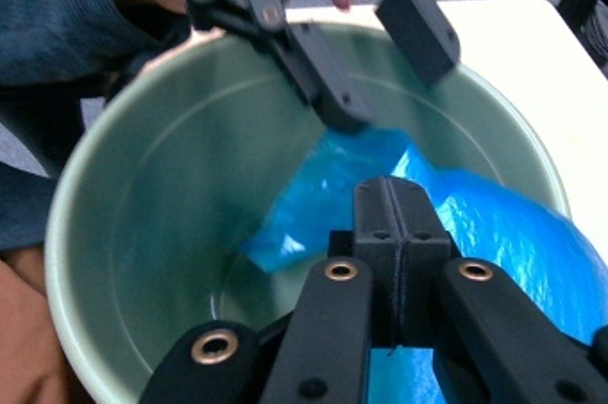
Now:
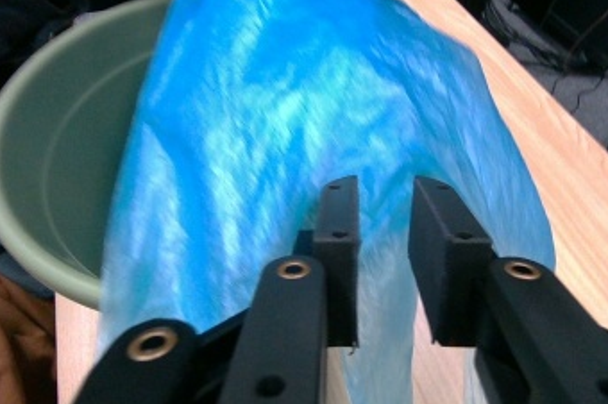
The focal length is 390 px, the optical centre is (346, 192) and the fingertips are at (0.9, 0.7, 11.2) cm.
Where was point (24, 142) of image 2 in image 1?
[102, 187]
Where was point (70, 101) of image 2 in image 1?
[158, 133]
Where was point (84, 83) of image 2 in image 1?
[176, 111]
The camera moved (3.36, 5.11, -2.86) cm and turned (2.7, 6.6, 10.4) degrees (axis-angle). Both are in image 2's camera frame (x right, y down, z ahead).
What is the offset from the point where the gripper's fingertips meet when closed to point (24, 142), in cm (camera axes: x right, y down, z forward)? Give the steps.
Same point in image 1: (102, 187)
Lens distortion: small
Corrected for the turn = (102, 187) rotated by (-2.7, -6.6, -10.4) degrees = (39, 258)
Shift in y = 258 − 142 = 116 px
Pixels from centre = 258 − 192 = 66 px
Depth = (focal length × move down − pixels from centre × move ahead) ÷ shift = (390 × 5.11 − 66 × (-2.86)) ÷ 116 = (1992.9 − (-188.76)) ÷ 116 = 2181.66 ÷ 116 = 18.8 cm
Right of the camera ≈ -15.7 cm
Down from the camera ≈ -2.5 cm
Offset = (right, down, depth) − fingertips = (-15.7, -2.5, 18.8) − (0.9, 0.7, 11.2) = (-16.6, -3.2, 7.6) cm
Would the fingertips close on that exact spot? no
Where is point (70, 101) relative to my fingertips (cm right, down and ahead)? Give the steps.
Same point in image 1: (158, 133)
Lens distortion: small
Corrected for the turn = (158, 133) rotated by (-2.7, -6.6, -10.4) degrees = (94, 190)
Shift in y = 190 − 101 = 89 px
Pixels from centre = 190 − 192 = -2 px
Depth = (focal length × move down − pixels from centre × move ahead) ÷ shift = (390 × 5.11 − (-2) × (-2.86)) ÷ 89 = (1992.9 − 5.72) ÷ 89 = 1987.18 ÷ 89 = 22.3 cm
Right of the camera ≈ -16.0 cm
Down from the camera ≈ -5.3 cm
Offset = (right, down, depth) − fingertips = (-16.0, -5.3, 22.3) − (0.9, 0.7, 11.2) = (-16.9, -6.0, 11.1) cm
Would the fingertips close on that exact spot? no
